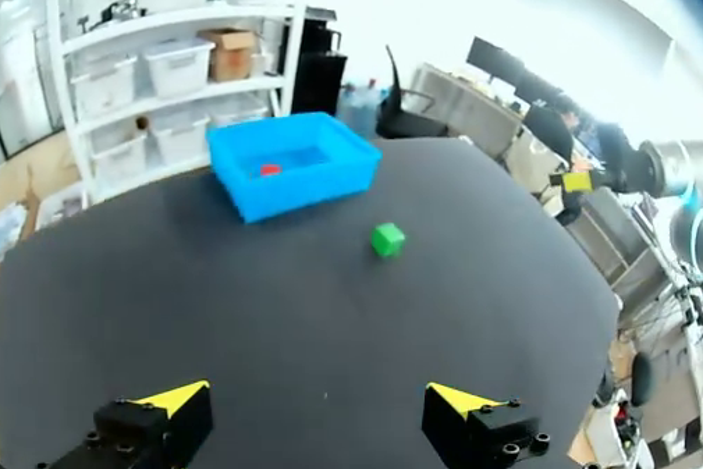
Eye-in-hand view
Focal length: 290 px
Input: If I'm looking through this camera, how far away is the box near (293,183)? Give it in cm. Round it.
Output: 37 centimetres.
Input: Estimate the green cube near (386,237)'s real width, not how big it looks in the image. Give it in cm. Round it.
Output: 5 centimetres.
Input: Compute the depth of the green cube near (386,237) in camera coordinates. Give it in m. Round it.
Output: 0.37 metres.
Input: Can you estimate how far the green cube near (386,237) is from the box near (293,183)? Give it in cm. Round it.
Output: 14 centimetres.
